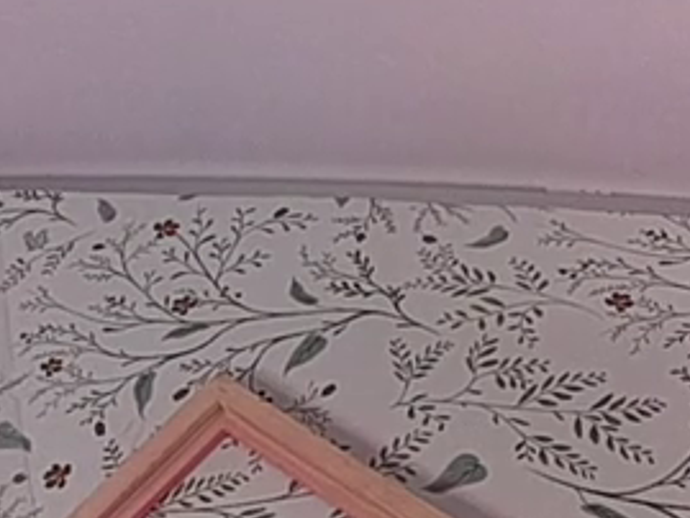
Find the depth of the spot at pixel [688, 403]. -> 424 millimetres
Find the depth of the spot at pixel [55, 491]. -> 447 millimetres
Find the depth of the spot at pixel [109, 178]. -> 640 millimetres
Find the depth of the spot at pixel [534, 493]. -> 404 millimetres
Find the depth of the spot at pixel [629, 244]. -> 510 millimetres
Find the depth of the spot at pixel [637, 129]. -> 525 millimetres
